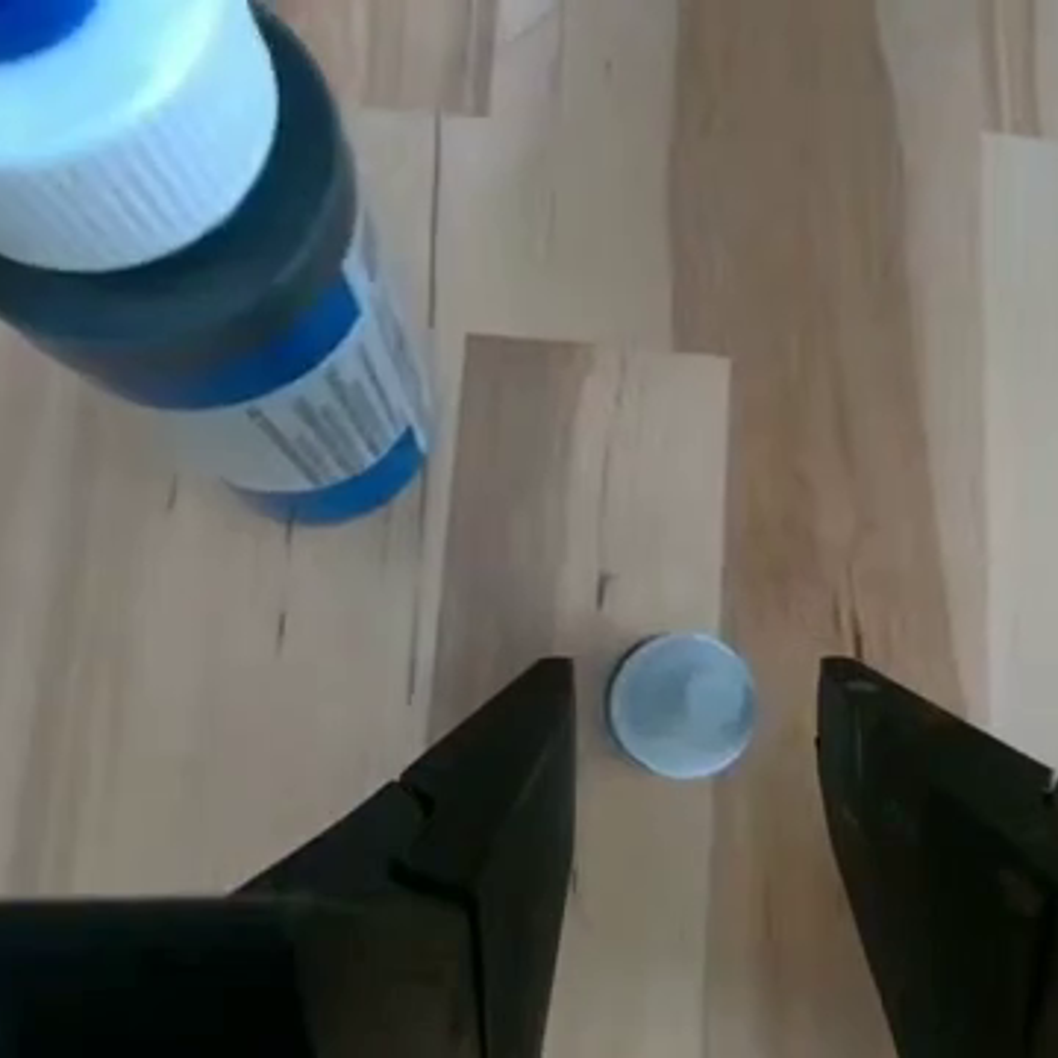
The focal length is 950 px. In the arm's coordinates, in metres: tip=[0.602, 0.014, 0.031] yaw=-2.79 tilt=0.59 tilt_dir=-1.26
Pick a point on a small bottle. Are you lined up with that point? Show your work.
Small bottle: at (107, 136)
Where the gripper would land: (680, 703)
Gap right in the image ≈ -0.043 m
Gap up in the image ≈ 0.031 m
Image right, in the arm's axes = (cos(yaw), sin(yaw)) = (cos(-2.79), sin(-2.79)) = (-0.939, -0.344)
Image up, in the arm's axes = (-sin(yaw), cos(yaw)) = (0.344, -0.939)
Move = gap right × image right + gap up × image up = -0.043 × (-0.939, -0.344) + 0.031 × (0.344, -0.939) = (0.051, -0.014) m
Goal = tip + move = (0.602, 0.014) + (0.051, -0.014) = (0.653, 0.000) m
Distance to move = √(0.051² + (-0.014)²) = 0.053 m
Lined up (within 0.02 m)? 0.053 ≥ 0.02, so no
